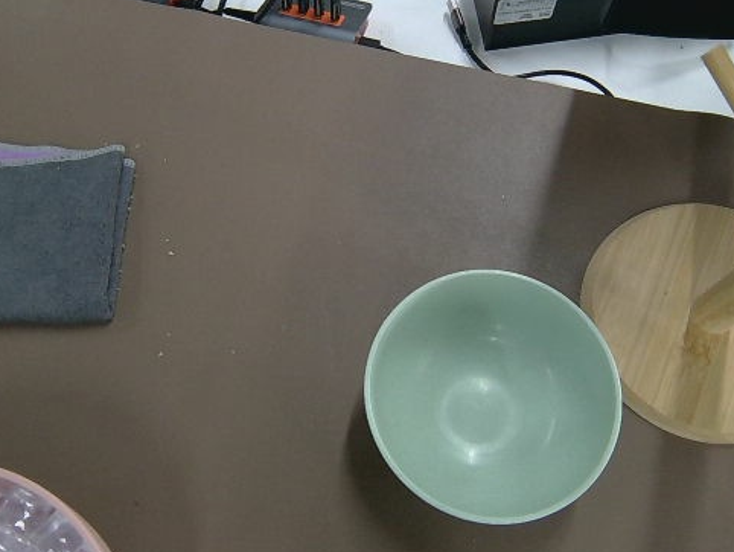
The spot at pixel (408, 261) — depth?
About 0.459 m from the camera.
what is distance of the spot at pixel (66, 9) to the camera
It's 0.537 m away.
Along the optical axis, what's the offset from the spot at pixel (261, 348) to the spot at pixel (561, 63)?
It's 0.183 m farther away.
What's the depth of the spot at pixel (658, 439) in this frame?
Around 0.417 m.
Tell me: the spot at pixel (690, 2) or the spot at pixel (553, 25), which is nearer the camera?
the spot at pixel (690, 2)
